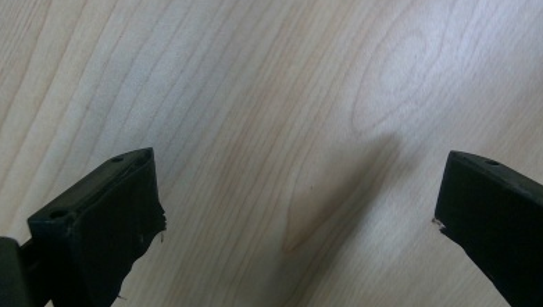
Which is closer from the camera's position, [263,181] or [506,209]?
[506,209]

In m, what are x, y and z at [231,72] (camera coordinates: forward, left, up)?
(0.118, 0.016, 0.032)

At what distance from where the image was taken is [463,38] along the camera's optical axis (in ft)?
0.366

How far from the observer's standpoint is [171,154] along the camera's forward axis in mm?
123

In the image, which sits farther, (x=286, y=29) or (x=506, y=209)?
(x=286, y=29)

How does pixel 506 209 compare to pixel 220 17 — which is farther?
pixel 220 17

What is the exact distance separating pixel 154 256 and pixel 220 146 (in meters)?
0.055

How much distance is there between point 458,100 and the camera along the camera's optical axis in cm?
11.4

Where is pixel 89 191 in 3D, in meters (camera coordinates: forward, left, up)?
(0.066, 0.040, -0.008)

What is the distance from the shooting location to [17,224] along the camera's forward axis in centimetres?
13.0

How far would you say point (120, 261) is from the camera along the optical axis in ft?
0.235

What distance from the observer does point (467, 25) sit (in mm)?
111

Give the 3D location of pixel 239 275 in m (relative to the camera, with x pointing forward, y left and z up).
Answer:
(0.127, 0.013, -0.052)

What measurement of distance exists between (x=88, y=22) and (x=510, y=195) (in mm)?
150

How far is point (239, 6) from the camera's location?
0.115 m

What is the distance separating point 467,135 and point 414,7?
0.172ft

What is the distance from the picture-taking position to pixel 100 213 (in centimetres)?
6.5

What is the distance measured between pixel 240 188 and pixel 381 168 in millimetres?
56

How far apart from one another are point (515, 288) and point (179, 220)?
0.361 feet

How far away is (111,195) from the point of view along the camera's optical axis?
6.8 cm

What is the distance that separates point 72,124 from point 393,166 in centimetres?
13.2
